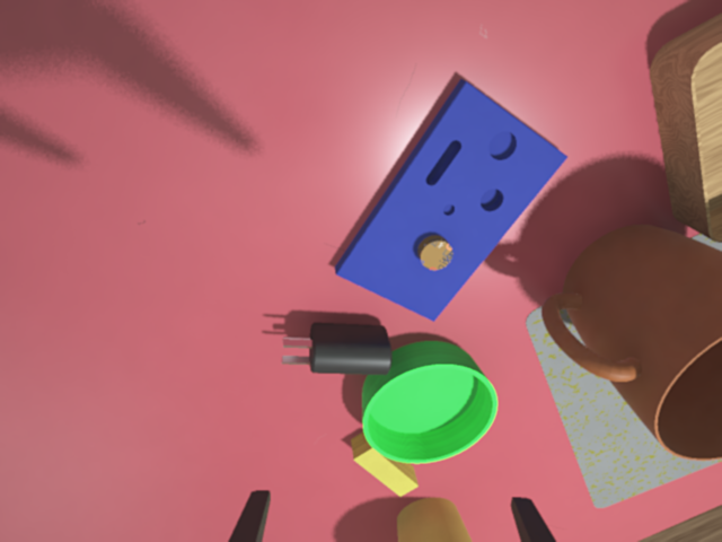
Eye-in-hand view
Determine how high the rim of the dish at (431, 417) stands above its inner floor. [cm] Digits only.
2.3
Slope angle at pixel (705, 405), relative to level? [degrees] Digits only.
88
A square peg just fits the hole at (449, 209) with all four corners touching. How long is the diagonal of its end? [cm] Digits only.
0.7
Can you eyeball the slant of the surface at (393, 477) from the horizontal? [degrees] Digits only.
0
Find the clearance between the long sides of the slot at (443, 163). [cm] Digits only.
0.7
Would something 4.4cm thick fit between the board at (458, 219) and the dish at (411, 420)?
nope
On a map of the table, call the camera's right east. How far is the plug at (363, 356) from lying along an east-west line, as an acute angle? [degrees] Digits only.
9
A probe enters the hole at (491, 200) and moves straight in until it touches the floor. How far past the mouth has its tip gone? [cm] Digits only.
0.7
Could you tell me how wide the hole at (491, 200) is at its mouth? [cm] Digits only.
1.4
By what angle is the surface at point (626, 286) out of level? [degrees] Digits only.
86
